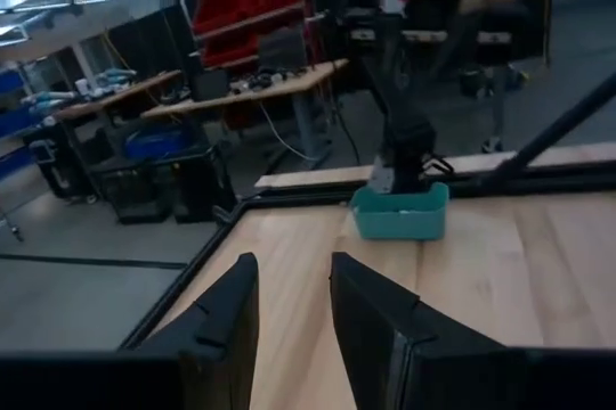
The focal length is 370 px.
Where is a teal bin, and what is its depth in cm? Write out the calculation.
Position in the image: (406, 215)
Edge pixels: (351, 211), (445, 211)
Size in the image = 445 - 351 = 94 px
Actual size ~ 14.6 cm
Depth = focal length * actual size / size in the image = 370 * 14.6 / 94 = 57.5 cm
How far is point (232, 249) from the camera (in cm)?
75.4
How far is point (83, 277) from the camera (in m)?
2.652
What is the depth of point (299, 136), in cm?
331.9
